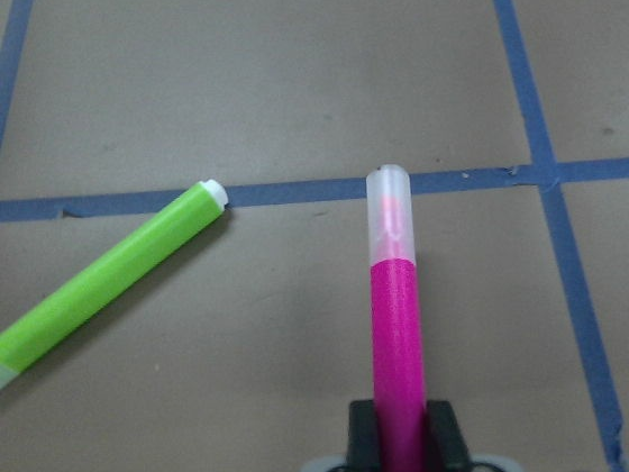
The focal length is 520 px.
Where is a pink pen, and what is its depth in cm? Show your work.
Position in the image: (400, 405)
Opposite edges: (373, 343), (420, 340)
Size in pixels = √((420 − 373)² + (343 − 340)²) = 47 px
True size ≈ 1.4 cm
Depth = focal length × true size / size in pixels = 520 × 1.4 / 47 = 15.5 cm
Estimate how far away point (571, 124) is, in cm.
23.7
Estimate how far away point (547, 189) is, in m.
0.22
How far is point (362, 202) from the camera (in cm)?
22.0
